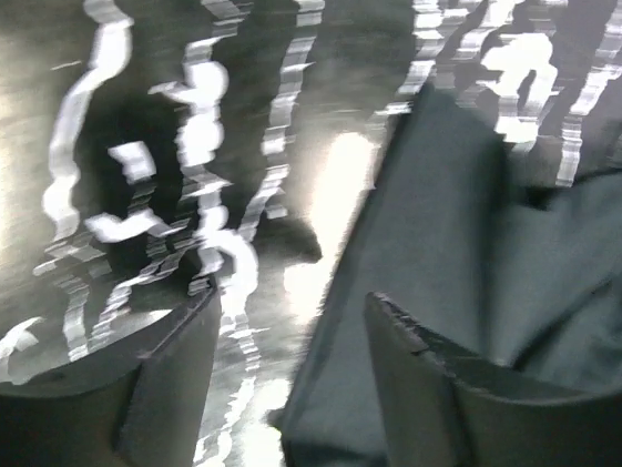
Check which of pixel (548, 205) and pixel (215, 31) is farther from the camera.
pixel (548, 205)

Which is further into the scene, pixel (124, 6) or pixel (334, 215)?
pixel (334, 215)

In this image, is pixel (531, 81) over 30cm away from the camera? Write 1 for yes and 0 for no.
0

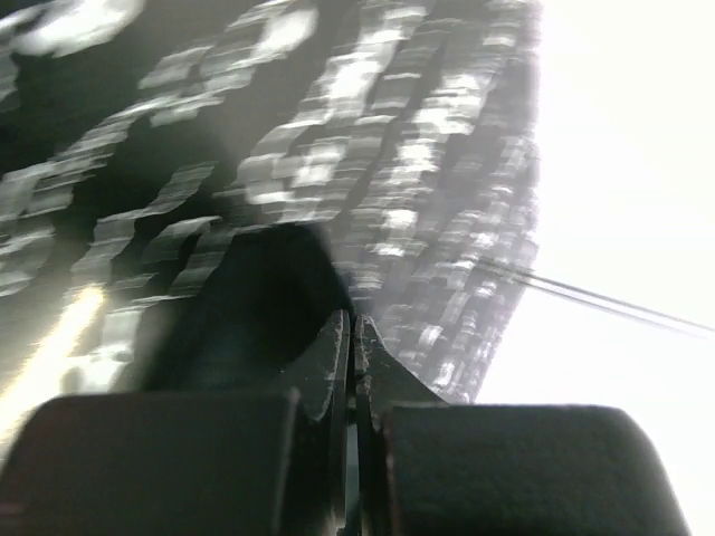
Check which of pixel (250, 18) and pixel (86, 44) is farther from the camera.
pixel (250, 18)

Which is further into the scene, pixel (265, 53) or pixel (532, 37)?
pixel (532, 37)

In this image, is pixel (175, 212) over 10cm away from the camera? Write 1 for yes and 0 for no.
1

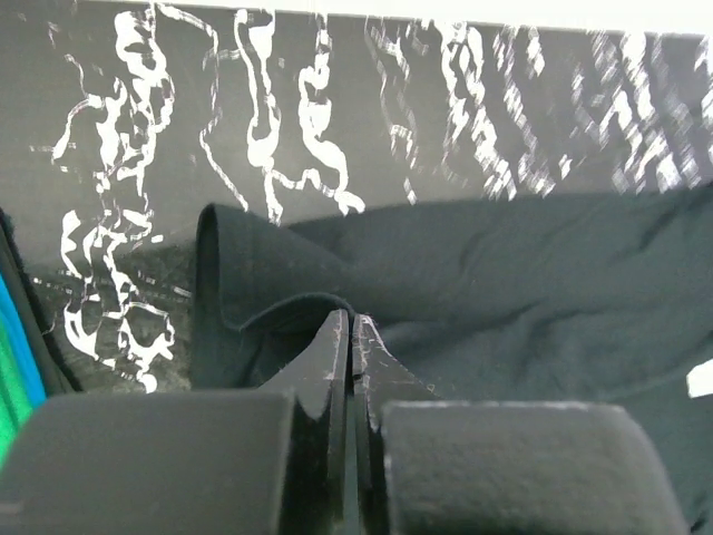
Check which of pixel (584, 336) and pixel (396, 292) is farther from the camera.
pixel (584, 336)

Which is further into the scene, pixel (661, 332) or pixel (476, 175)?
pixel (661, 332)

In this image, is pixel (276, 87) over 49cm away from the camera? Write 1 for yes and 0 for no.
0

